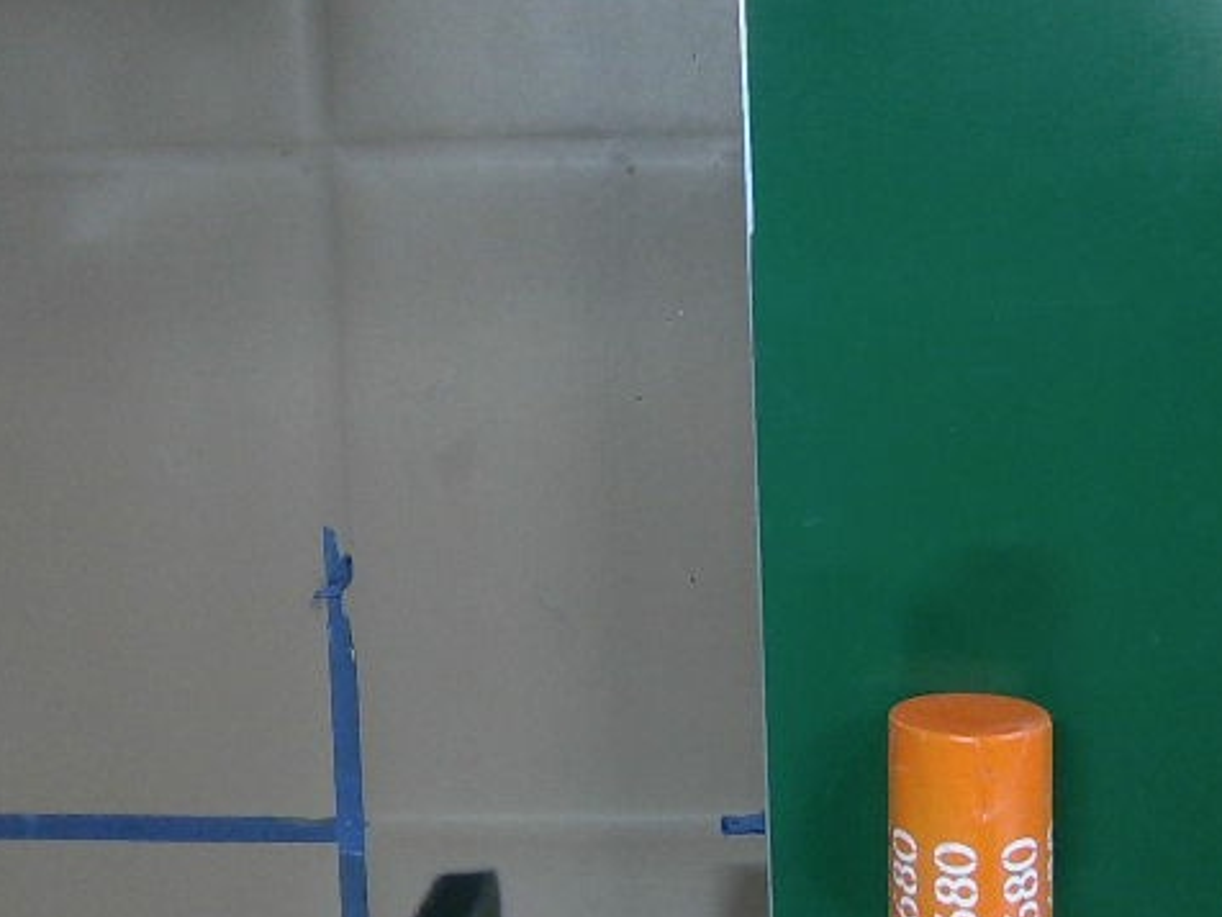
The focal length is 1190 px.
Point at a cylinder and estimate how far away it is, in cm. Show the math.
Position in the image: (974, 869)
Edge pixels: (892, 859), (1051, 859)
Span in the image = 1051 - 892 = 159 px
Actual span ≈ 4.4 cm
Distance from the camera = focal length × actual span / span in the image = 1190 × 4.4 / 159 = 32.9 cm
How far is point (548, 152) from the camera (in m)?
0.420
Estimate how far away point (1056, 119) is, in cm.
34.2
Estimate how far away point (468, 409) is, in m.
0.428
